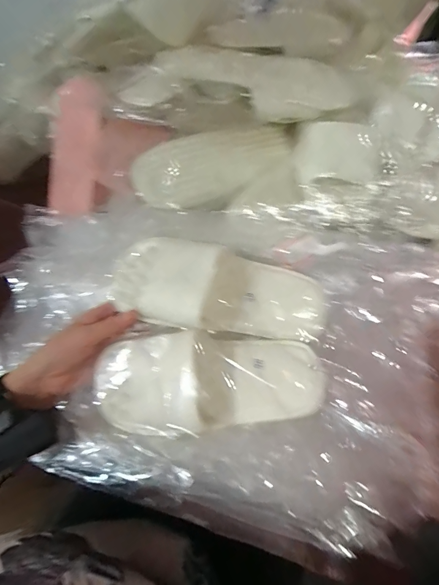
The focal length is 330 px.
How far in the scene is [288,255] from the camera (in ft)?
1.245

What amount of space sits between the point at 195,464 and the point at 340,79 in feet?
1.812

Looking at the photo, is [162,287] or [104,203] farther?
[104,203]

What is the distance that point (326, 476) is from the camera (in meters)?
0.314

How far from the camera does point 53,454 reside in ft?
1.161

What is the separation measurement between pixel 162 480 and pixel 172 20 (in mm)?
537

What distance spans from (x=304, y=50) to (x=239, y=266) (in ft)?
1.436

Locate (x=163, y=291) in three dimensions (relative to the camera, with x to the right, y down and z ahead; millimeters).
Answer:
(-58, -1, 341)

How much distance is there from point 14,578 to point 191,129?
1.577ft

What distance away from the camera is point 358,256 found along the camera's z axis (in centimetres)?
37.4

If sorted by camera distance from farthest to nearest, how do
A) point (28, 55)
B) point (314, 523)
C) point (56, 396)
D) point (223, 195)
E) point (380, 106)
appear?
point (28, 55) > point (380, 106) > point (223, 195) > point (56, 396) > point (314, 523)

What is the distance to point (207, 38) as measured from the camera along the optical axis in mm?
470

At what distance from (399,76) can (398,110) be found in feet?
0.383

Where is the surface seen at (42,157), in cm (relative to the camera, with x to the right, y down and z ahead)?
(-31.8, -24.3, 59.2)

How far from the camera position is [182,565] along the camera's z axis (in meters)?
0.372

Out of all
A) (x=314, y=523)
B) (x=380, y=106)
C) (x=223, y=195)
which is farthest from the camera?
(x=380, y=106)

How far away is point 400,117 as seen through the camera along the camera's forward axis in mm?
472

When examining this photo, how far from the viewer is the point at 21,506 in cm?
44.7

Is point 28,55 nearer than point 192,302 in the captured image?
No

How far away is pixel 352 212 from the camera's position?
1.223 ft

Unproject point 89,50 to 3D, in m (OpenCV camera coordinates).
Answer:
(-0.190, -0.354, 0.480)

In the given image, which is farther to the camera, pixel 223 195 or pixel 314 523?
pixel 223 195

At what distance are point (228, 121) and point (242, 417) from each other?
37.9 cm
